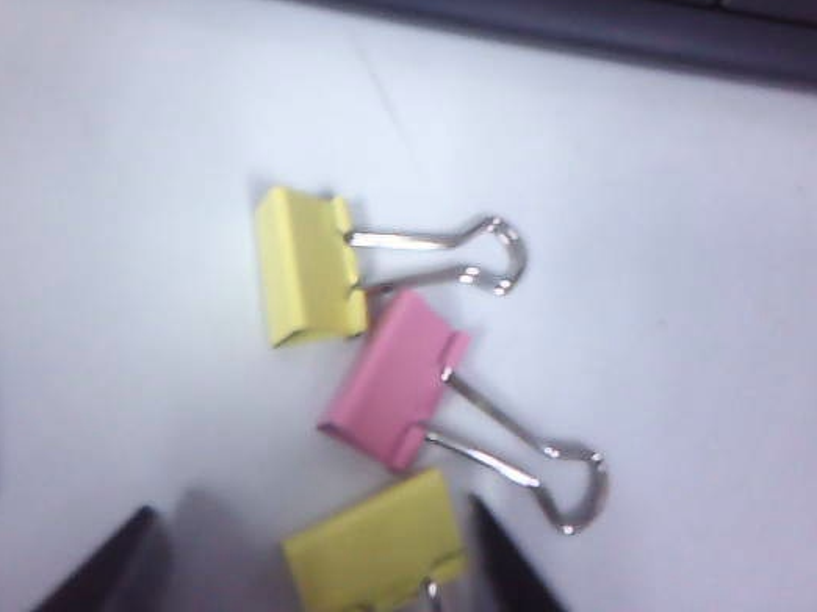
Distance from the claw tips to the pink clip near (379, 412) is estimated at 2 centimetres.
